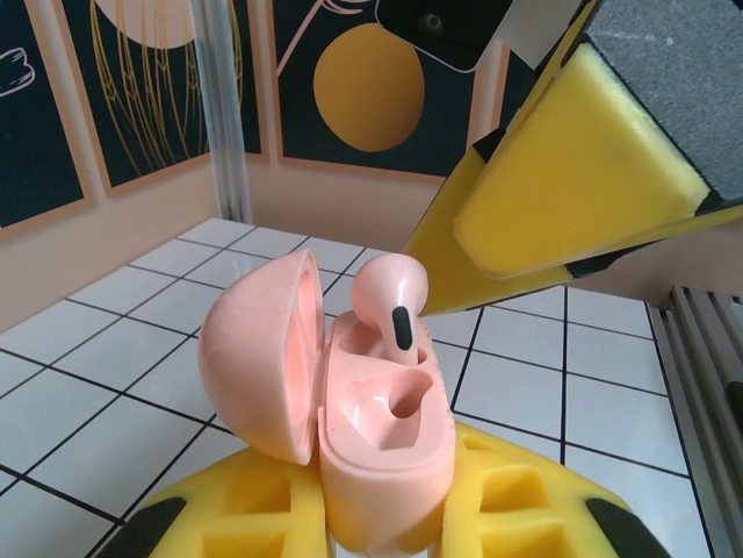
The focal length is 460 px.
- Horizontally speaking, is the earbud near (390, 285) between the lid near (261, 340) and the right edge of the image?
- yes
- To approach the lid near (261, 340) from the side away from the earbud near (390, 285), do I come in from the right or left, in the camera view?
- left
